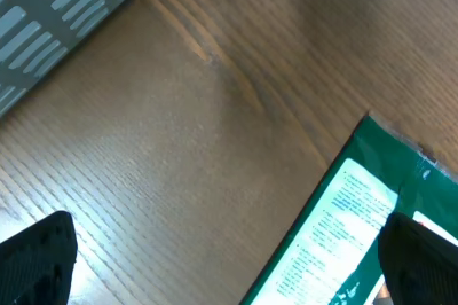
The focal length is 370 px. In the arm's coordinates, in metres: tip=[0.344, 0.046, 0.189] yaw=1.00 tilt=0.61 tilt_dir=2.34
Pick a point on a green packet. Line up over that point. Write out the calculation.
Green packet: at (322, 273)
Going straight down, the gripper lands at: (182, 179)
Error right in the image: about 0.109 m
Error up in the image: about -0.070 m
Image right, in the arm's axes = (cos(yaw), sin(yaw)) = (cos(1.00), sin(1.00)) = (0.540, 0.841)
Image up, in the arm's axes = (-sin(yaw), cos(yaw)) = (-0.841, 0.540)
Move = error right * image right + error up * image up = 0.109 * (0.540, 0.841) + (-0.070) * (-0.841, 0.540) = (0.118, 0.054) m
Goal = tip + move = (0.344, 0.046) + (0.118, 0.054) = (0.462, 0.100) m
Distance to move = sqrt(0.118^2 + 0.054^2) = 0.130 m
Already lined up (within 0.02 m)? 0.130 >= 0.02, so no
